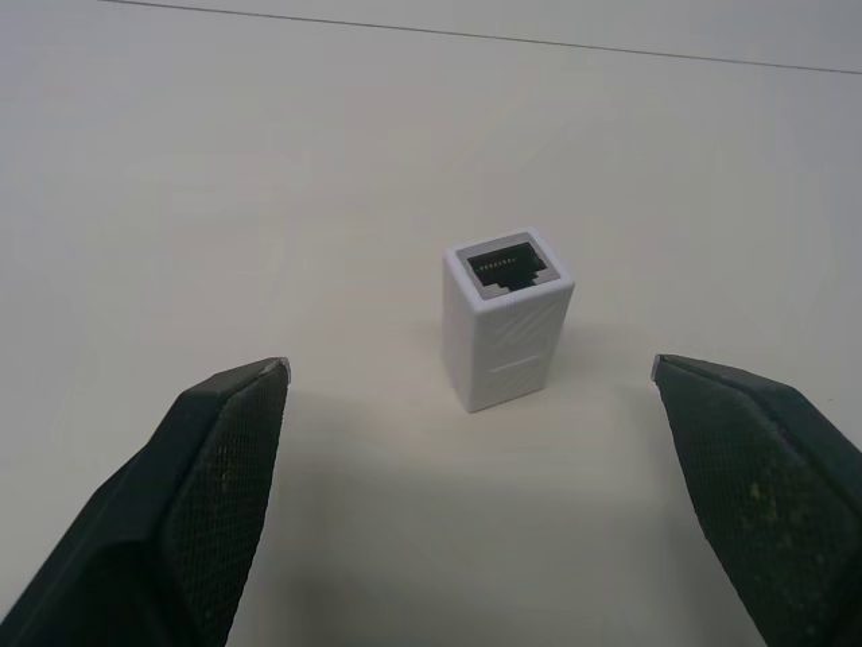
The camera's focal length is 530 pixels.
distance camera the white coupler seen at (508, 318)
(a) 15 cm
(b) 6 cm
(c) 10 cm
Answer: c
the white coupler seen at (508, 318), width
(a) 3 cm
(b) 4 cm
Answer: a
